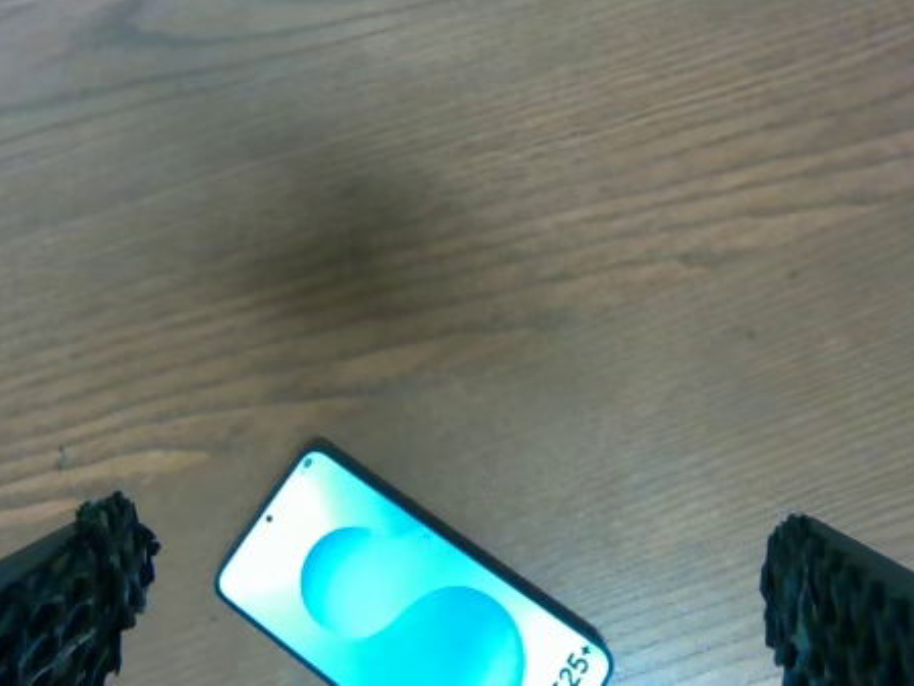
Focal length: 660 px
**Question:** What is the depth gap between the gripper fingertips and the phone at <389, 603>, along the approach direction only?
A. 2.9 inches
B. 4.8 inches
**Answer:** B

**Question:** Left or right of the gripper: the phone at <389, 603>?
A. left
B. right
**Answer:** A

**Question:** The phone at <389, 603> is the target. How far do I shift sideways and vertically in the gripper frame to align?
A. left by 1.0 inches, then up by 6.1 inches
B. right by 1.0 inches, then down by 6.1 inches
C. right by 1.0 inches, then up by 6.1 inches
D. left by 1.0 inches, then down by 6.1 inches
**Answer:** D

